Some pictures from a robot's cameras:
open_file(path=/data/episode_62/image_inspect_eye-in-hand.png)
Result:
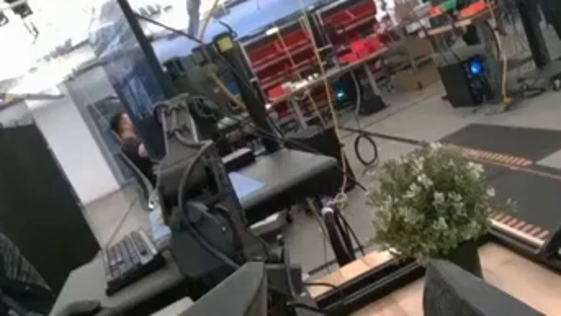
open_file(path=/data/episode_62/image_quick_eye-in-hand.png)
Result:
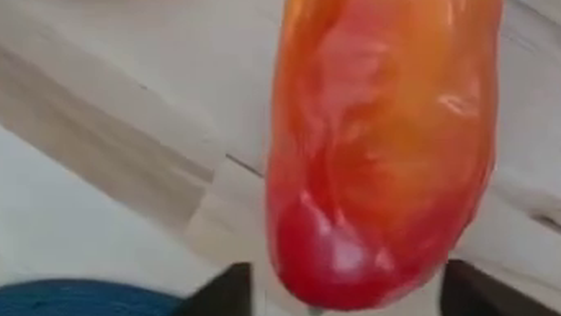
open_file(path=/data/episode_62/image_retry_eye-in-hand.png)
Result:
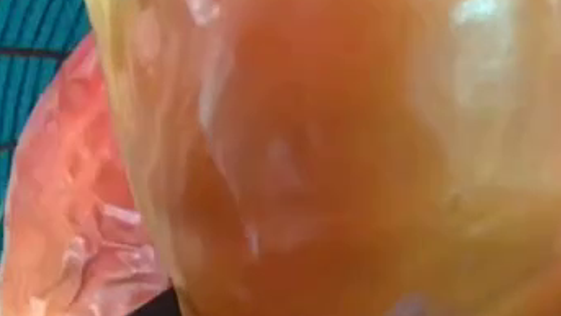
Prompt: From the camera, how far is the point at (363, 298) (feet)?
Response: About 0.2 feet from the camera.

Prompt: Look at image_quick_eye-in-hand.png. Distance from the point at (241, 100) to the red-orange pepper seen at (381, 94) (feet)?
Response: They're about 0.3 feet apart.

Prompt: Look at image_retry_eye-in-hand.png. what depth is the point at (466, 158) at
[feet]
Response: The camera is 0.2 feet from the point at (466, 158).

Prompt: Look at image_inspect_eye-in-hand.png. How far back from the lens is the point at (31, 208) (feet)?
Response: I'd say 12.7 feet.

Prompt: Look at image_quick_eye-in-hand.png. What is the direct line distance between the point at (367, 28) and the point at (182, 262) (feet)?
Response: About 0.4 feet apart.

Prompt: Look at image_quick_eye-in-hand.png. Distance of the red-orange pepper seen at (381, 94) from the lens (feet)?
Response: Estimated at 0.3 feet.

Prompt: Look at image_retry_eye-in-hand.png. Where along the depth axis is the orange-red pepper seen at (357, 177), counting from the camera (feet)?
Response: Depth: 0.2 feet.

